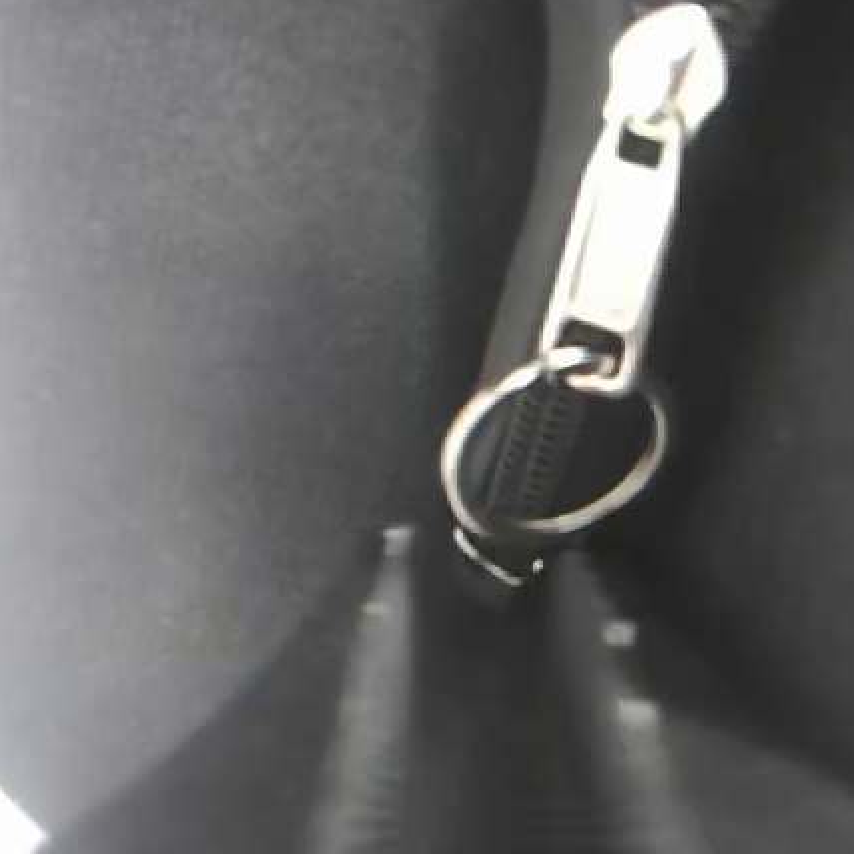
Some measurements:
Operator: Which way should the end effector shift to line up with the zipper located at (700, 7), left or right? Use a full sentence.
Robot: Compared with the jaws, the zipper located at (700, 7) is off to the right.
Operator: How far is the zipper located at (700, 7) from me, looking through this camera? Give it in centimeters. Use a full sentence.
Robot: The camera is separated from the zipper located at (700, 7) by 8.0 cm.
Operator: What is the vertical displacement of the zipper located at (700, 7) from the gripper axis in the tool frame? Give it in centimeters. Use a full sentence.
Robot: Looking through the wrist camera, the vertical separation between the gripper's forward line and the zipper located at (700, 7) is 7.2 cm up.
